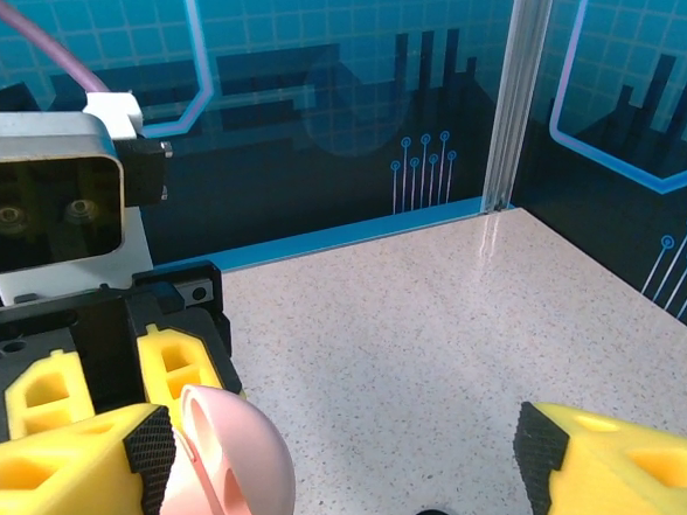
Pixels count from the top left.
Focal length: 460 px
Operator: Distance of the pink charging case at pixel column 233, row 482 from the gripper fingertips? I need it in centimeters. Roughly is fine.
Robot: 3
